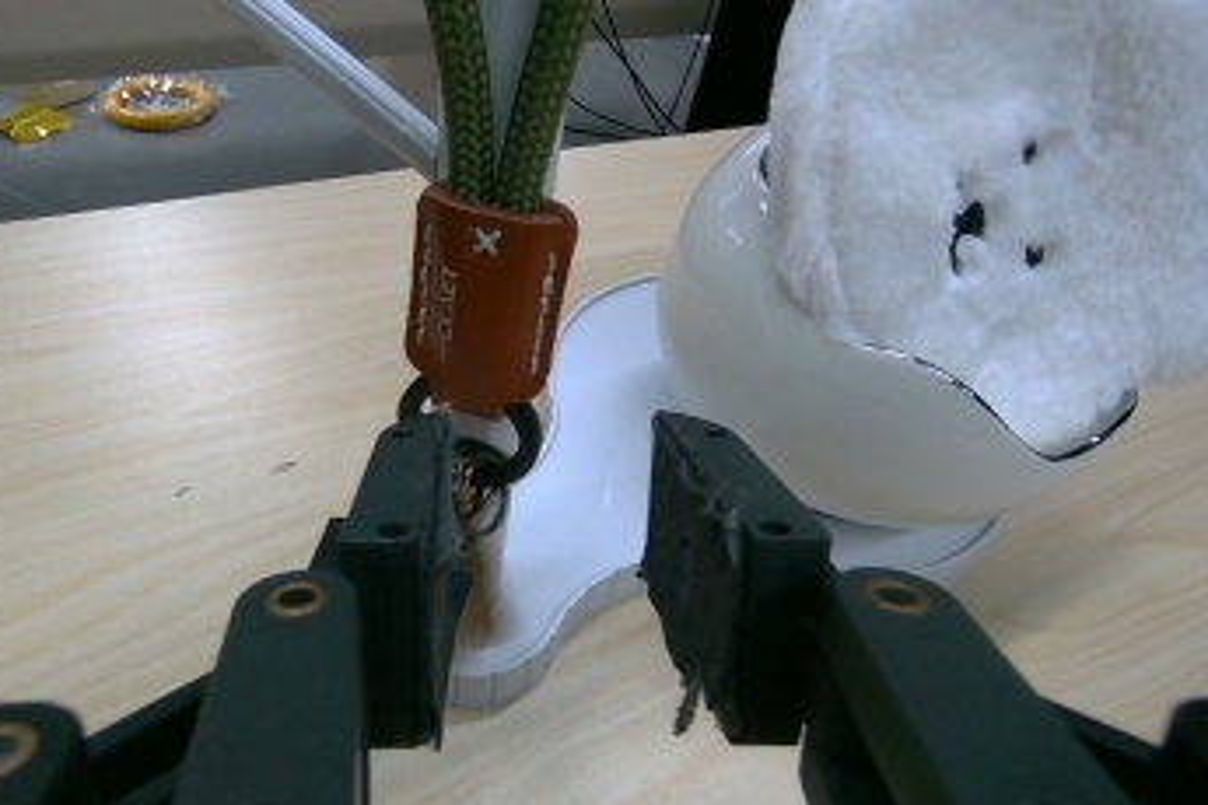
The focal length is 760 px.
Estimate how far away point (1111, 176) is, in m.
0.193
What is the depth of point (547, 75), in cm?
8.9
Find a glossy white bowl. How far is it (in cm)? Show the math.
Location: (887, 446)
Endpoints: (675, 240), (1034, 496)
Size in pixels = √((1034 - 675)² + (496 - 240)²) = 441 px
Actual size ≈ 11.5 cm
Distance = focal length × actual size / size in pixels = 760 × 11.5 / 441 = 19.8 cm
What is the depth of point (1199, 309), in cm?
19.8
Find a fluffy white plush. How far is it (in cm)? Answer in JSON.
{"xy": [1006, 131], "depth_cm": 18.5}
